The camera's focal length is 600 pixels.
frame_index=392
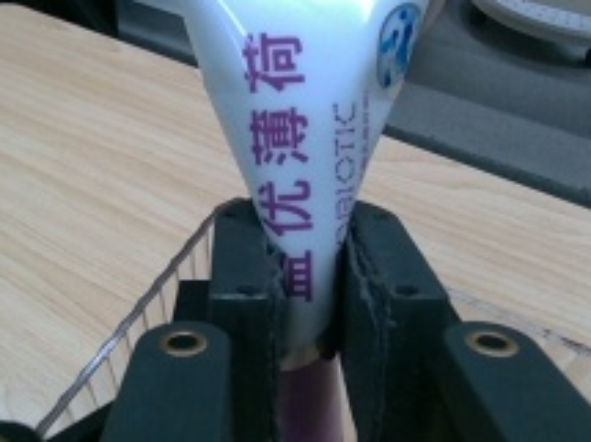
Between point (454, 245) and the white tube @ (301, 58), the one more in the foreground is the white tube @ (301, 58).
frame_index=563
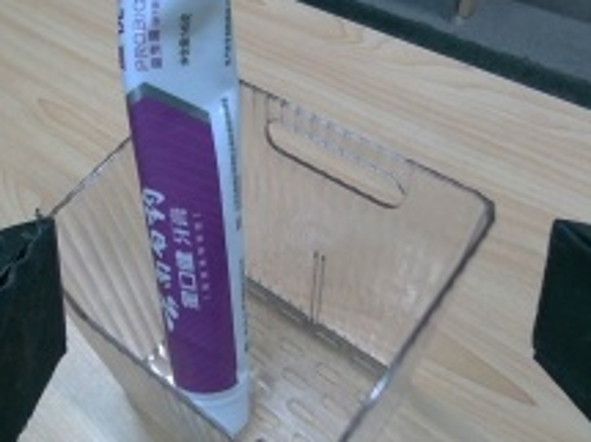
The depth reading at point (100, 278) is 208 mm.
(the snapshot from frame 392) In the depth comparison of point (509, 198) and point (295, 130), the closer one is point (295, 130).
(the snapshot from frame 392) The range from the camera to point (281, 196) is 89 mm.
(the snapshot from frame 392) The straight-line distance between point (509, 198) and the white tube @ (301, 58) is 273 mm.
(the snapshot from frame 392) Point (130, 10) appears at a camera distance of 1589 mm.
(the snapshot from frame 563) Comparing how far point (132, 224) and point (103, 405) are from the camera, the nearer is point (132, 224).
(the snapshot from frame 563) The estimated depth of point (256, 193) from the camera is 234 mm.
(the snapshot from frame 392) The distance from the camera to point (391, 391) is 80 mm.
